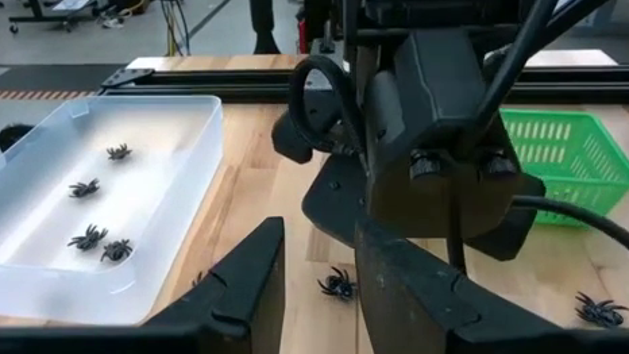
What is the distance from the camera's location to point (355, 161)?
26.6 cm

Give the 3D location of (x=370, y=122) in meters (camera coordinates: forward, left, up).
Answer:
(0.191, -0.024, 0.024)

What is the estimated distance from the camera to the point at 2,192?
1.245 ft

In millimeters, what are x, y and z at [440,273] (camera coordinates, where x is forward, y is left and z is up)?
(77, -21, -16)

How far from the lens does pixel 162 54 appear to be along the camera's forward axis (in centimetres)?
310.5

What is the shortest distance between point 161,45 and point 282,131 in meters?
3.30

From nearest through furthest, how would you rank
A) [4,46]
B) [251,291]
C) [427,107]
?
[251,291] → [427,107] → [4,46]

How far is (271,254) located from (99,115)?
492mm

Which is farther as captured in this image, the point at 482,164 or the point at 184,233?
the point at 184,233

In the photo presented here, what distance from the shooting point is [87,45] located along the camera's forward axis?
3.34 metres

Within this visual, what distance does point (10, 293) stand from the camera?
295 millimetres

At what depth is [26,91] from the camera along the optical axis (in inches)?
106.81

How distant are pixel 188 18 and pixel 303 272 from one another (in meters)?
3.62

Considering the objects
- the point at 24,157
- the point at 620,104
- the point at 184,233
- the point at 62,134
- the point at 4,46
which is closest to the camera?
the point at 184,233

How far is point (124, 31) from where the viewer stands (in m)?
3.57

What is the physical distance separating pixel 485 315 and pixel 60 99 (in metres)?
3.04

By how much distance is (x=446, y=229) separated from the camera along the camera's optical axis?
197 millimetres

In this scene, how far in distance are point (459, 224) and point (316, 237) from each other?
0.20 meters

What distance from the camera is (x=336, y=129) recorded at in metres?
0.30

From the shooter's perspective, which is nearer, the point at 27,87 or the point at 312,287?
the point at 312,287

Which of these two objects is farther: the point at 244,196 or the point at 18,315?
the point at 244,196

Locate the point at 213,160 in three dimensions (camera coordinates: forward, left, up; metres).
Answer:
(0.447, 0.105, 0.018)

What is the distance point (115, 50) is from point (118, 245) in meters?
3.33
